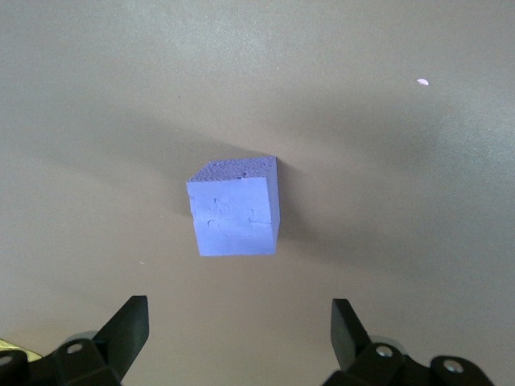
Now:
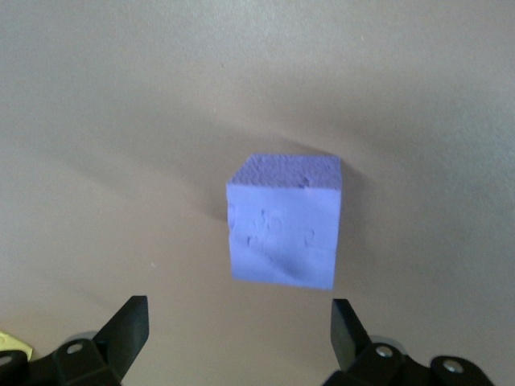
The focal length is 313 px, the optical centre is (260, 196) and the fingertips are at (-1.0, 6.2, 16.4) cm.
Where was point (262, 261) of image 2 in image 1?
[220, 238]
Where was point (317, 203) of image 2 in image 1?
[251, 188]
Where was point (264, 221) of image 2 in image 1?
[217, 207]
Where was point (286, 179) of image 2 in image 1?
[230, 175]
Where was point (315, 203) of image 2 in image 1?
[250, 189]
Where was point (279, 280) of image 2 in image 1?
[235, 252]
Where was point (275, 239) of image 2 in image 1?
[227, 219]
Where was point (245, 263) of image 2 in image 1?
[207, 241]
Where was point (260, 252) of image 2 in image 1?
[218, 231]
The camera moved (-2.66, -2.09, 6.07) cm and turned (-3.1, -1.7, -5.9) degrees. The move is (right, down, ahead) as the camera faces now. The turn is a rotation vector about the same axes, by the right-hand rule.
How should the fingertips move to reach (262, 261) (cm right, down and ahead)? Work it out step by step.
Same point in image 1: (220, 238)
Lens distortion: small
Corrected for the turn = (220, 238) rotated by (3.1, 1.7, 5.9) degrees = (226, 217)
Shift in y = 217 - 261 = -44 px
Pixels from centre = 217 - 196 = 21 px
Depth = (focal length × move down - pixels from centre × move ahead) / shift = (313 × (-2.09) - 21 × 6.07) / (-44) = (-654.17 - 127.47) / (-44) = -781.64 / (-44) = 17.8 cm
Right of the camera = (x - centre x) × depth / focal length = (262 - 260) × 17.8 / 313 = 0.1 cm
Down from the camera = (y - centre y) × depth / focal length = (261 - 196) × 17.8 / 313 = 3.7 cm
Offset = (right, down, depth) - fingertips = (0.1, 3.7, 17.8) - (-1.0, 6.2, 16.4) = (1.1, -2.5, 1.4) cm
Between the fingers? no
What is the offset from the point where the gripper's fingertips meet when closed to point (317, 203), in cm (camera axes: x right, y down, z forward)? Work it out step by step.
Same point in image 1: (251, 188)
Lens distortion: small
Corrected for the turn = (251, 188) rotated by (3.1, 1.7, 5.9) degrees = (262, 171)
Shift in x = 262 - 317 = -55 px
Pixels from centre = 262 - 260 = 2 px
Depth = (focal length × move right - pixels from centre × move ahead) / shift = (313 × (-2.66) - 2 × 6.07) / (-55) = (-832.58 - 12.14) / (-55) = -844.72 / (-55) = 15.4 cm
Right of the camera = (x - centre x) × depth / focal length = (317 - 260) × 15.4 / 313 = 2.8 cm
Down from the camera = (y - centre y) × depth / focal length = (203 - 196) × 15.4 / 313 = 0.3 cm
Offset = (right, down, depth) - fingertips = (2.8, 0.3, 15.4) - (-1.0, 6.2, 16.4) = (3.8, -5.9, -1.0) cm
Between the fingers? no
